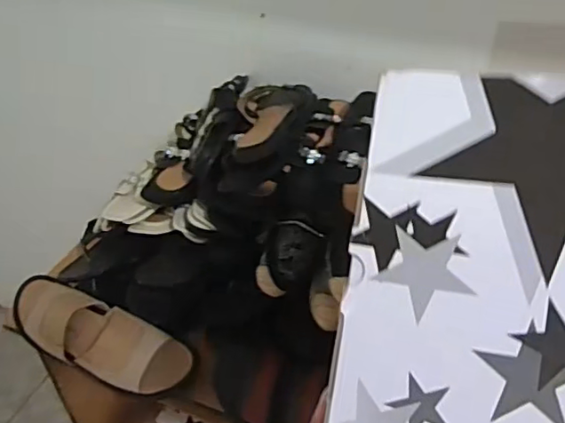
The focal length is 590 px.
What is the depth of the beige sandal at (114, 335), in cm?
89.9
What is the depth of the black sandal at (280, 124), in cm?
83.1
